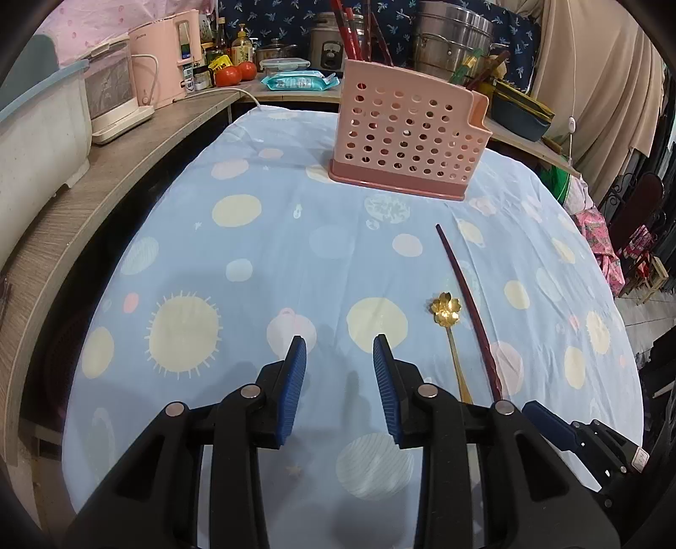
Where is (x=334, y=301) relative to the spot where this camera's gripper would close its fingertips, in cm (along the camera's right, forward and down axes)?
(-0.3, 6.6, -1.4)

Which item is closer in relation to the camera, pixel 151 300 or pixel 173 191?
pixel 151 300

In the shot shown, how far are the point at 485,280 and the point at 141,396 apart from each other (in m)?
0.309

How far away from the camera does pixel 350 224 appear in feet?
0.821

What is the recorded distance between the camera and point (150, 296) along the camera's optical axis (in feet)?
0.579

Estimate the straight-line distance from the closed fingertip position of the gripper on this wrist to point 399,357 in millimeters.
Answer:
66

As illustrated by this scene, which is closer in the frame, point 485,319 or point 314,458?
point 314,458

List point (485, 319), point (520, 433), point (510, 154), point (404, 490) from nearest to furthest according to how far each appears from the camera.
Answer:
point (520, 433) → point (404, 490) → point (485, 319) → point (510, 154)

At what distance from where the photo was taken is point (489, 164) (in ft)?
1.348

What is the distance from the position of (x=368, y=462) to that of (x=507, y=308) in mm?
183

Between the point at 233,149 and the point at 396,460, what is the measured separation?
0.402m

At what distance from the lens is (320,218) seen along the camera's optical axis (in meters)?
0.251

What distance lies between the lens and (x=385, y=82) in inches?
7.92

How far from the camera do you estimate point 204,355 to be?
6.17 inches

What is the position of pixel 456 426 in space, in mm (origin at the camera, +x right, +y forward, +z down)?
(33, 59, 43)

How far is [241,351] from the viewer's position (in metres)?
0.163

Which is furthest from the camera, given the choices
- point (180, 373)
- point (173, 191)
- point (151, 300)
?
point (173, 191)

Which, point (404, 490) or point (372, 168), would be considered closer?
point (404, 490)

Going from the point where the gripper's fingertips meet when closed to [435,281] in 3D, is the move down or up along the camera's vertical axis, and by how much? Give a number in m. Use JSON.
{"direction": "up", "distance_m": 0.029}

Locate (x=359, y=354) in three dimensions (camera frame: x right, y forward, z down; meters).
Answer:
(0.014, 0.173, 0.055)

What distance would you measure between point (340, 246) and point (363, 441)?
160 millimetres

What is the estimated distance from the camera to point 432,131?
0.239 m

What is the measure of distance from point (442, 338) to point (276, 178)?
0.244 meters

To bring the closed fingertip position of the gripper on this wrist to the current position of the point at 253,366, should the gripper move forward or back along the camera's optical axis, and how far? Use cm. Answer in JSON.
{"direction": "forward", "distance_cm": 2.7}

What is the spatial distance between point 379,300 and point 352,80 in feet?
0.698

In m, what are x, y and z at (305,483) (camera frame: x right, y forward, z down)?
(-0.020, 0.116, 0.124)

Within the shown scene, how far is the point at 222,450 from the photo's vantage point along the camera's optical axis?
5.1cm
